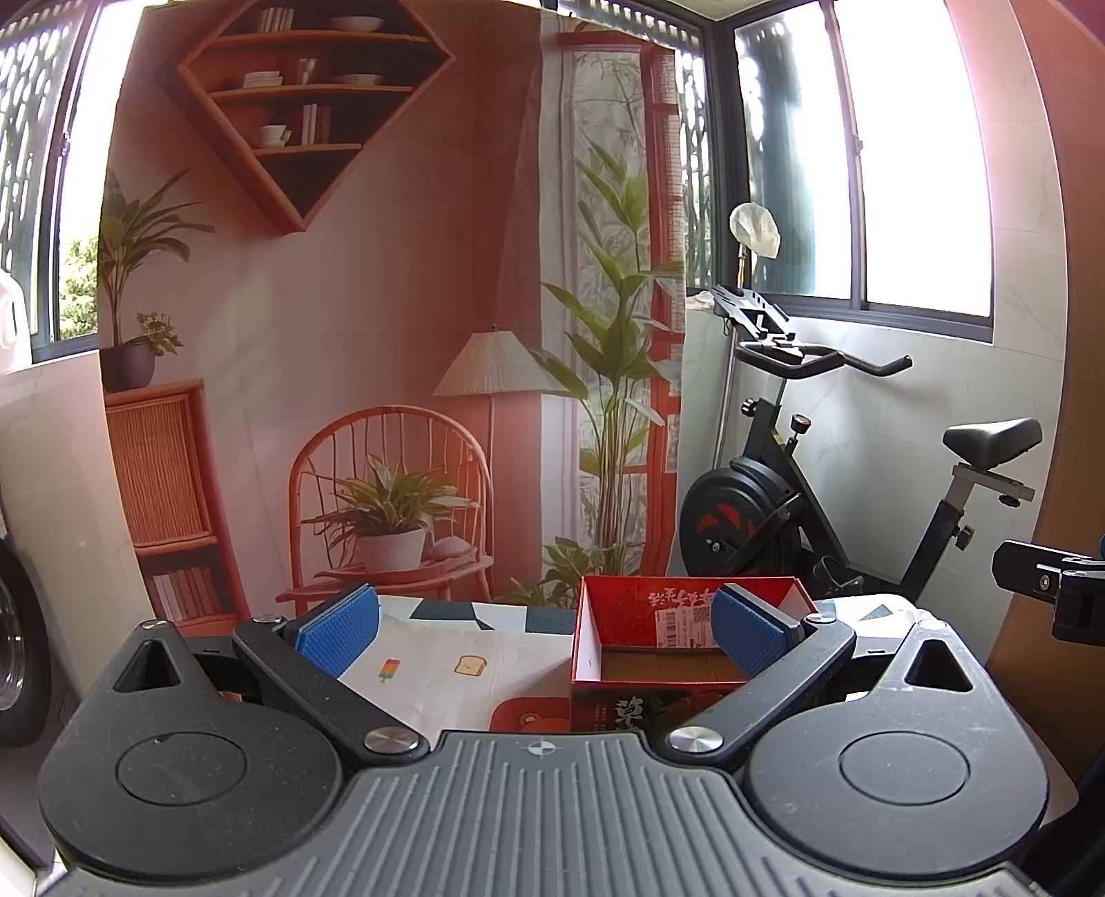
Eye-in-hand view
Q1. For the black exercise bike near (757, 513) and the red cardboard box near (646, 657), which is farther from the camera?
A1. black exercise bike

